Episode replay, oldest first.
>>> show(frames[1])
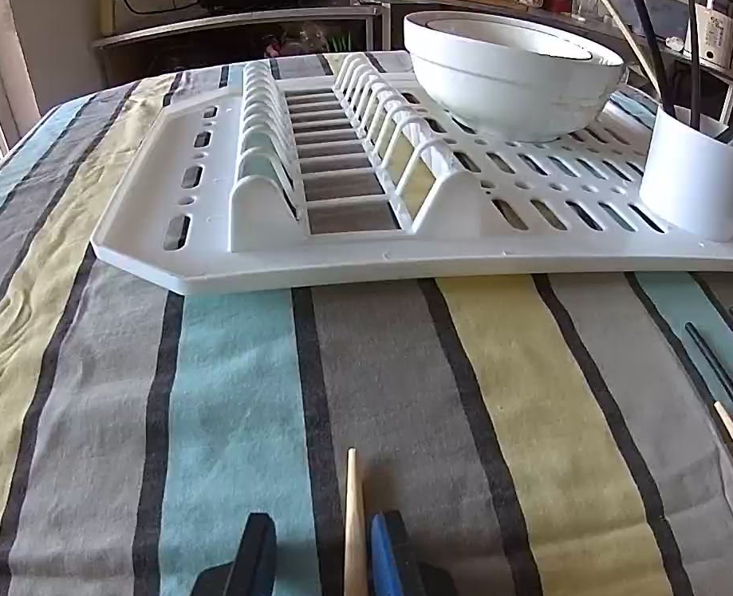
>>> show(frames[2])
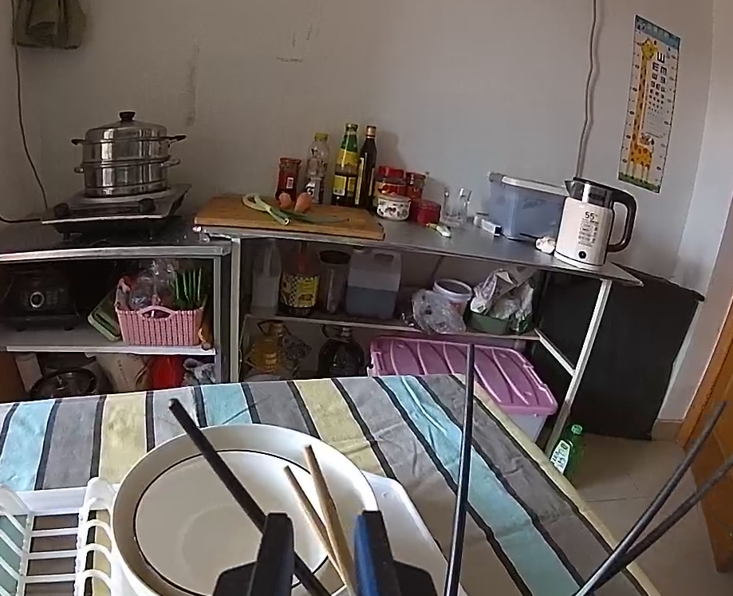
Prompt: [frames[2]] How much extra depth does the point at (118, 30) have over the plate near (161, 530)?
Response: That's about 100.0cm.

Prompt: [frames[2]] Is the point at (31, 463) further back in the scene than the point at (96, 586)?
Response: yes

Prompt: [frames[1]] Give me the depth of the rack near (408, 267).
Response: Approximately 18.8cm.

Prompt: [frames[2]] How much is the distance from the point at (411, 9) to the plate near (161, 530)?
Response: roughly 158.5cm

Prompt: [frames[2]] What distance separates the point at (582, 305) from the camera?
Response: The depth is 147.8cm.

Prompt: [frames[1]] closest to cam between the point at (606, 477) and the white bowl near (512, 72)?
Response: The point at (606, 477) is nearer.

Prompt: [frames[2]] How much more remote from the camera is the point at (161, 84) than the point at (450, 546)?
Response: Around 99.5cm, I think.

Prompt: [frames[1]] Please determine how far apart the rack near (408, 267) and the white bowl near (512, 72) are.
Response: I get 16.2cm.

